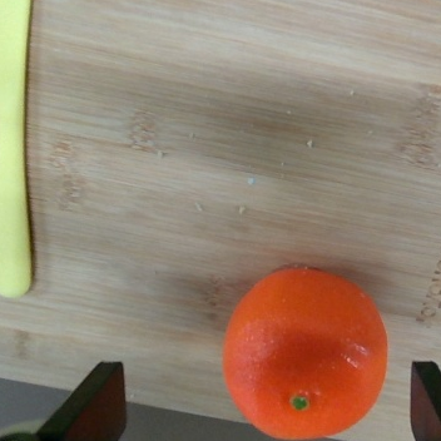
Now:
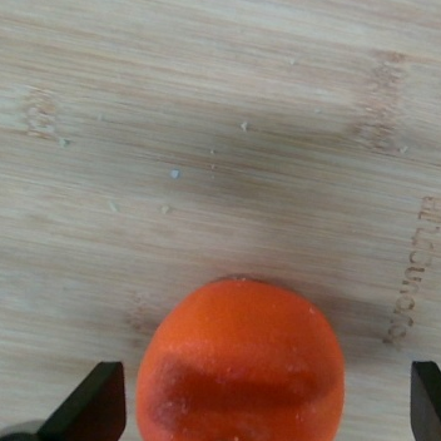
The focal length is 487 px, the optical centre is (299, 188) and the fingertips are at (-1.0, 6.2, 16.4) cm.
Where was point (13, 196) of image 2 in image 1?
[117, 196]
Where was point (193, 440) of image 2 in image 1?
[272, 393]
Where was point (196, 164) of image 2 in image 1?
[268, 174]
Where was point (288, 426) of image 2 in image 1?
[346, 385]
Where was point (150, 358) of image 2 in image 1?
[234, 331]
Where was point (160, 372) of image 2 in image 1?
[245, 342]
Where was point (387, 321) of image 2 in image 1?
[421, 303]
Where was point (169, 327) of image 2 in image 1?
[249, 306]
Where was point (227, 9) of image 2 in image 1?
[299, 48]
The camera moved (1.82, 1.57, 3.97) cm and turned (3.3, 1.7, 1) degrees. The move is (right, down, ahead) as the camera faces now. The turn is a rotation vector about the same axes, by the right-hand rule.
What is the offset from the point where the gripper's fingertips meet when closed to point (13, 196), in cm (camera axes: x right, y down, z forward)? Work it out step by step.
In image 1: (117, 196)
Lens distortion: small
Corrected for the turn = (117, 196) rotated by (-3.3, -1.7, -1) degrees = (100, 228)
Parallax in x = 100 - 13 = 87 px
Pixels from centre = 100 - 299 = -199 px
Depth = (focal length · move right - pixels from centre · move ahead) / parallax = (487 · 1.82 - (-199) · 3.97) / 87 = (886.34 - (-790.03)) / 87 = 1676.37 / 87 = 19.3 cm
Right of the camera ≈ -11.5 cm
Down from the camera ≈ 0.3 cm
From the fingertips = (right, down, depth) - fingertips = (-11.5, 0.3, 19.3) - (-1.0, 6.2, 16.4) = (-10.5, -5.9, 2.9) cm
Between the fingers? no
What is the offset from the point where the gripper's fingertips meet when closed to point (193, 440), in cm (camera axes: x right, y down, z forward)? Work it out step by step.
In image 1: (272, 393)
Lens distortion: small
Corrected for the turn = (272, 393) rotated by (-3.3, -1.7, -1) degrees = (260, 428)
Parallax in x = 260 - 193 = 67 px
Pixels from centre = 260 - 299 = -39 px
Depth = (focal length · move right - pixels from centre · move ahead) / parallax = (487 · 1.82 - (-39) · 3.97) / 67 = (886.34 - (-154.83)) / 67 = 1041.17 / 67 = 15.5 cm
Right of the camera = (x - centre x) · depth / focal length = (193 - 299) · 15.5 / 487 = -3.4 cm
Down from the camera = (y - centre y) · depth / focal length = (440 - 188) · 15.5 / 487 = 8.0 cm
From the fingertips = (right, down, depth) - fingertips = (-3.4, 8.0, 15.5) - (-1.0, 6.2, 16.4) = (-2.4, 1.8, -0.9) cm
Between the fingers? maybe
